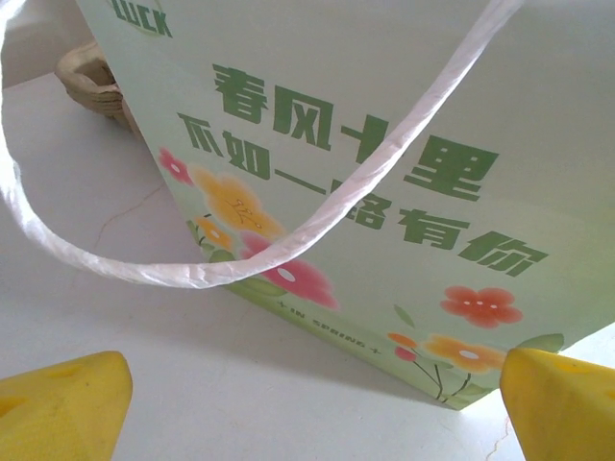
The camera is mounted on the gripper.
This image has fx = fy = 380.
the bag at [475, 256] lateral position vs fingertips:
Right by 5.3 cm
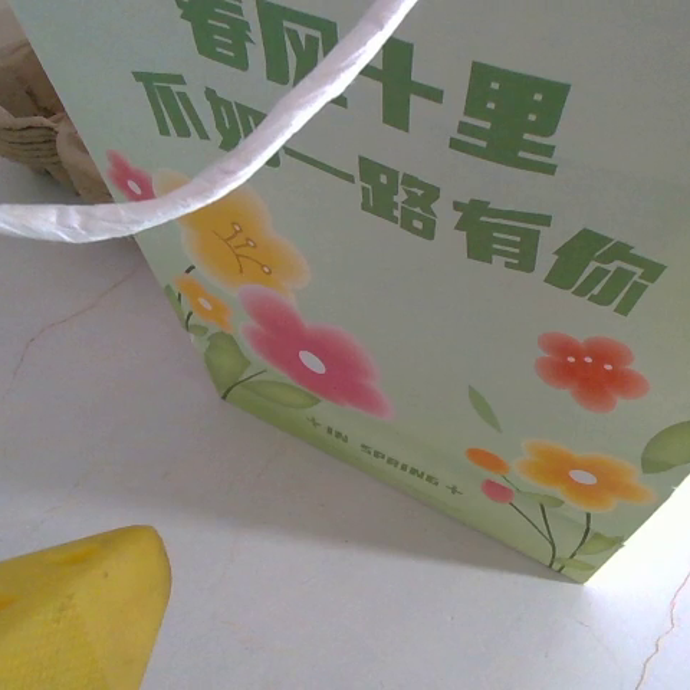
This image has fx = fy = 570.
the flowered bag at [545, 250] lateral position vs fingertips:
Right by 2.3 cm
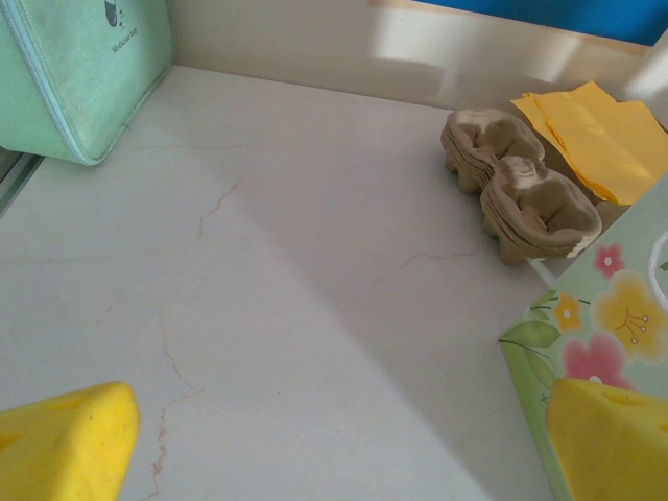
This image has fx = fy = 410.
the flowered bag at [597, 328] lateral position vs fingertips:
Right by 17.5 cm
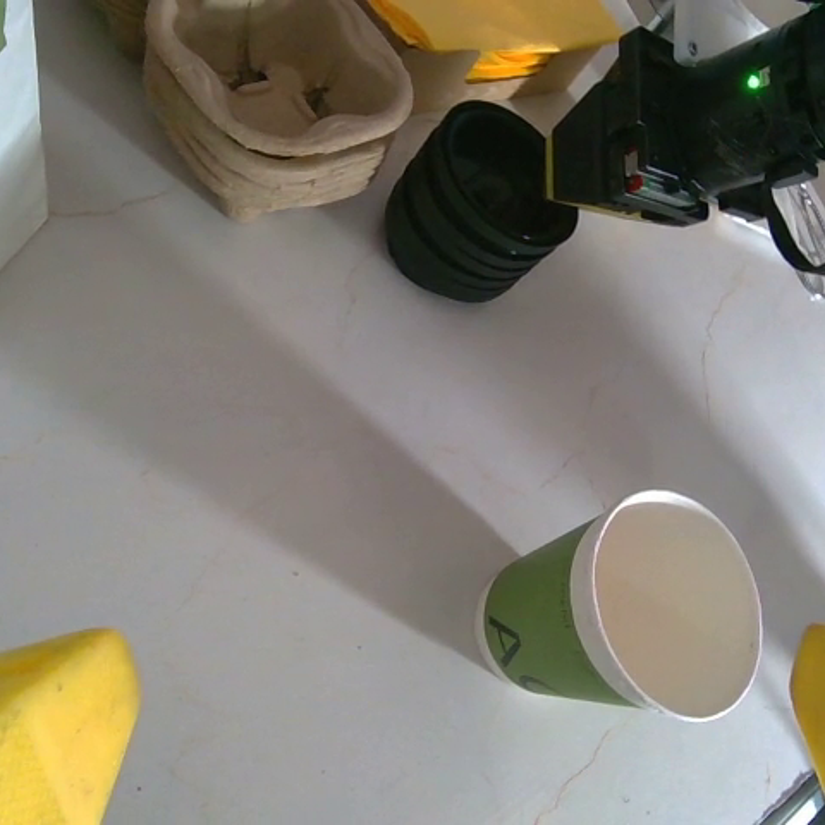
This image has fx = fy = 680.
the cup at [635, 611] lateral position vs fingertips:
Right by 8.6 cm
